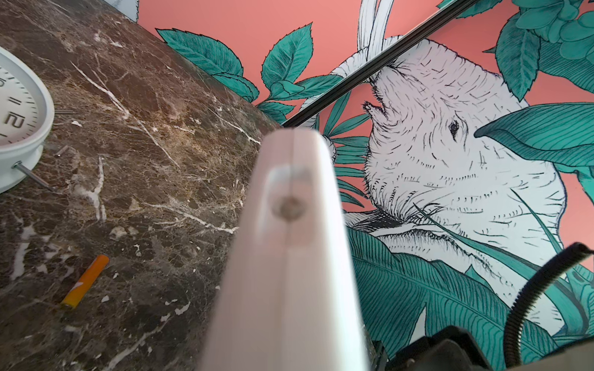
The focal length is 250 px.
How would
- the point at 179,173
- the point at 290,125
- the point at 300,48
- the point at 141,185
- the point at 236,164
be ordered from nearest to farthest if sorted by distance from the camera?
the point at 141,185 < the point at 179,173 < the point at 236,164 < the point at 300,48 < the point at 290,125

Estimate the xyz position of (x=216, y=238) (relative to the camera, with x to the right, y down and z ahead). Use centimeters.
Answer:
(-11.8, 7.1, 37.6)

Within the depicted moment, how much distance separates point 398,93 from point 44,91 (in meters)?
0.86

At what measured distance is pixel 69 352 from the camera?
0.647ft

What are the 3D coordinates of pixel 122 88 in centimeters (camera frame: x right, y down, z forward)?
(-24.6, -12.9, 34.3)

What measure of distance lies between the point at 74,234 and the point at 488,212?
0.84 metres

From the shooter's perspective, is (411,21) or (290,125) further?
(290,125)

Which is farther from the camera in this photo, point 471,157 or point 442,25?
point 442,25

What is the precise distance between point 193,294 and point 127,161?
0.17 metres

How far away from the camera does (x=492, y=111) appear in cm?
69.5

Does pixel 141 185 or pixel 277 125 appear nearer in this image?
pixel 141 185

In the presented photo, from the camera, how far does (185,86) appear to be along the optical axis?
1.571 ft

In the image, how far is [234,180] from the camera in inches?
19.03

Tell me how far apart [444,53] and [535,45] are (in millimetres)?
222

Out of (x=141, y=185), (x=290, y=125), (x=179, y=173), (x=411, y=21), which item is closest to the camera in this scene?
(x=141, y=185)

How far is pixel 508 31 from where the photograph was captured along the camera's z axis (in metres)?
0.70

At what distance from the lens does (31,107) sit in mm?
197

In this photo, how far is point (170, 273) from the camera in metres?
0.29

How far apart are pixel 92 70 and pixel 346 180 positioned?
71.5 centimetres

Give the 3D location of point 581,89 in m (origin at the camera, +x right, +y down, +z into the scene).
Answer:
(0.715, -0.226, 0.610)

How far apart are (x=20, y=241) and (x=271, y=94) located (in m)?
0.70

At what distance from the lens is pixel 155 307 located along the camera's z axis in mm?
263

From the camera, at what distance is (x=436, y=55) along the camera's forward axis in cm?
78.2
